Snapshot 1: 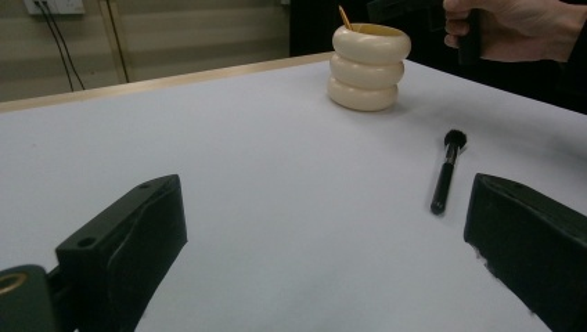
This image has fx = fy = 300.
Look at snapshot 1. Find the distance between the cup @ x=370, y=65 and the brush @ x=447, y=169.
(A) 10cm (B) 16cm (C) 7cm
(B)

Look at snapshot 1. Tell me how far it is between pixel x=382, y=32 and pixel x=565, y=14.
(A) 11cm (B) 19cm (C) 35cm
(B)

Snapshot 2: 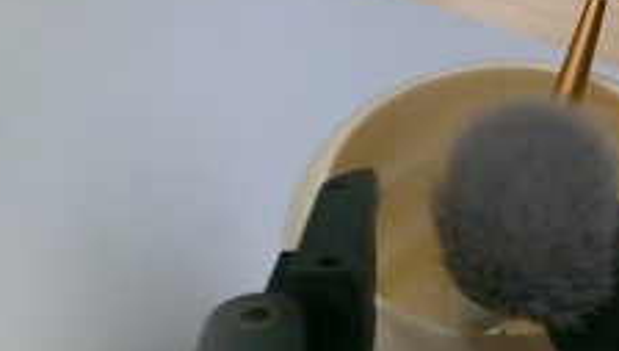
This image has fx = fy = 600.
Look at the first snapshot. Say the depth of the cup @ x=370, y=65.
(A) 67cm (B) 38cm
(B)

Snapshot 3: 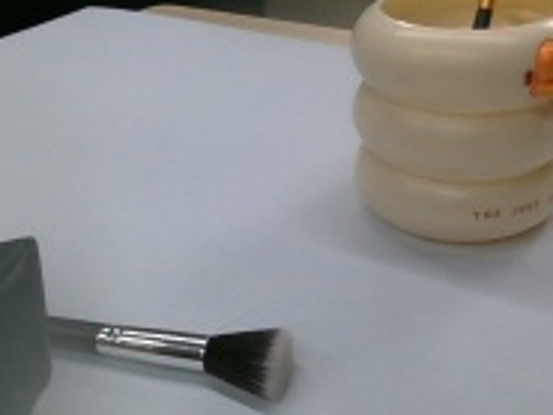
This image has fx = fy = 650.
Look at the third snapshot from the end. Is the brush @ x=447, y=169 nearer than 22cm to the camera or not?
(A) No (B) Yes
(A)

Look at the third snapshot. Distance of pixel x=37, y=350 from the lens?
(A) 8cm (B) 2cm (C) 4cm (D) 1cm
(A)

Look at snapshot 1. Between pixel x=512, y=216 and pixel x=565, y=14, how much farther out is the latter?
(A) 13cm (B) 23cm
(B)

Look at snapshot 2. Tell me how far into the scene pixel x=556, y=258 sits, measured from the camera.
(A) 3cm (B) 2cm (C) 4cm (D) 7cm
(D)

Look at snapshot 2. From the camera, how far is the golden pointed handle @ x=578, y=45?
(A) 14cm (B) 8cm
(A)

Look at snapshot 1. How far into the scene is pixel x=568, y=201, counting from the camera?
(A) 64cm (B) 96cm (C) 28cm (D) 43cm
(C)

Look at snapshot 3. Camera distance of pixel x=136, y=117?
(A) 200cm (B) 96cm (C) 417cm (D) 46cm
(D)

